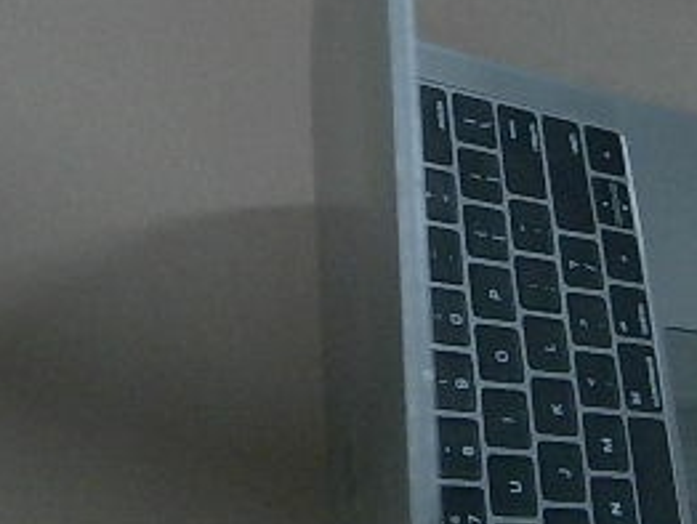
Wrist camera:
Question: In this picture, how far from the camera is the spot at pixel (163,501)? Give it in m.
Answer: 0.409

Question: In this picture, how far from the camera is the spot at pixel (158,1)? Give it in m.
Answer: 0.460

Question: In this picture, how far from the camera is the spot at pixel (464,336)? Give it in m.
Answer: 0.429

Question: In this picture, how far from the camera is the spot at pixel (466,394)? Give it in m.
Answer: 0.422

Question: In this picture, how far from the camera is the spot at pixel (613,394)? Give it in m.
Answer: 0.434

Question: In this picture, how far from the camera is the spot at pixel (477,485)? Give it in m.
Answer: 0.414

